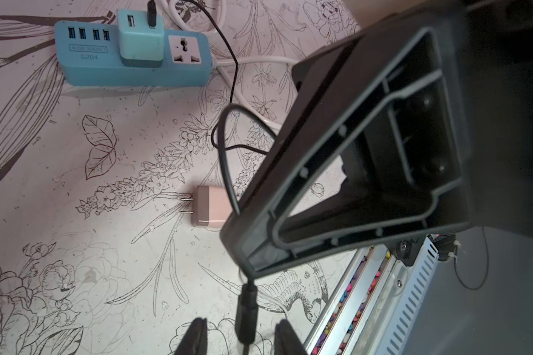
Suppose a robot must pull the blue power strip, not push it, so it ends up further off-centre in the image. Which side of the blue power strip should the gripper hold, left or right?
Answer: left
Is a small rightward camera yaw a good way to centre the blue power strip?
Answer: no
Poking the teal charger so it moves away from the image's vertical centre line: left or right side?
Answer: right
